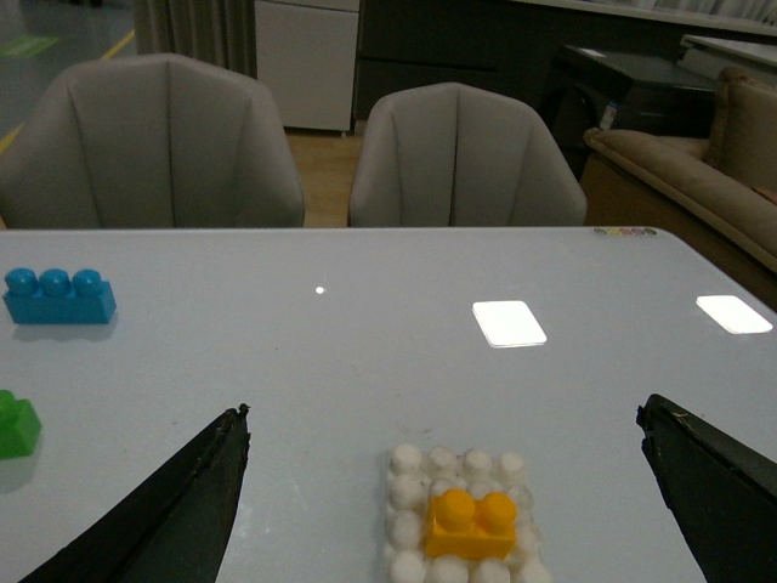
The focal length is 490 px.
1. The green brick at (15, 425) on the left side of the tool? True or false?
True
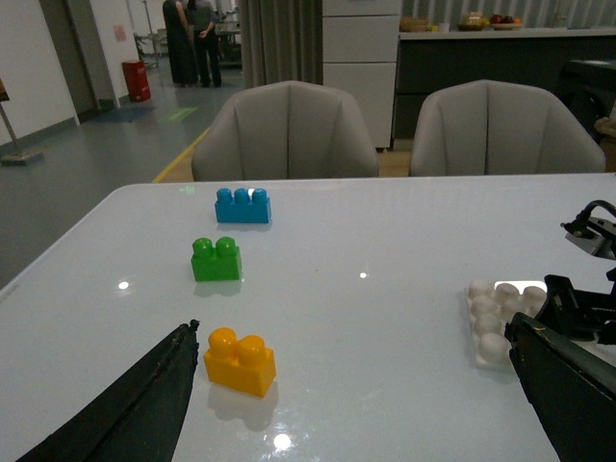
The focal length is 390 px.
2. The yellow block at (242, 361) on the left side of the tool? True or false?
True
